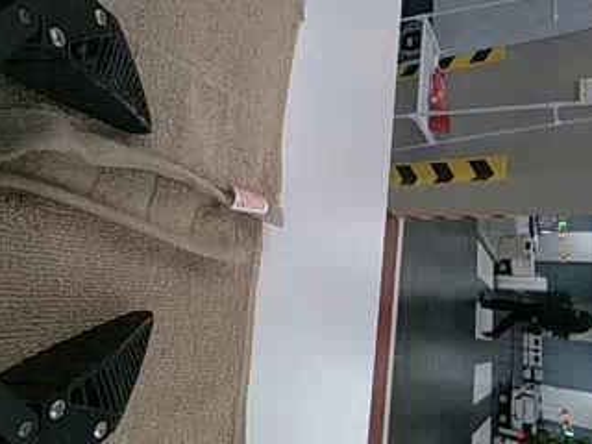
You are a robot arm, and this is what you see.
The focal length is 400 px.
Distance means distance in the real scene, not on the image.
From point (431, 84), how far is point (444, 37)? About 0.43 metres, straight-line.
Point (572, 32) and point (591, 369): distance? Roughly 11.95 metres.
Would you say point (431, 84) sits under 4 metres away from the camera? Yes or no? yes
Where along the depth axis is point (156, 110), counting from the camera? I'd say 0.20 metres.
I need to know which is nearer the camera, point (439, 398) or point (572, 32). Point (572, 32) is the nearer one.
Looking at this photo, is point (591, 369) or point (444, 37) farther from where the picture was taken? Point (591, 369) lies farther out.
how far away is point (452, 147) from the camera in this shot Point (452, 147) sits about 2.05 metres away.
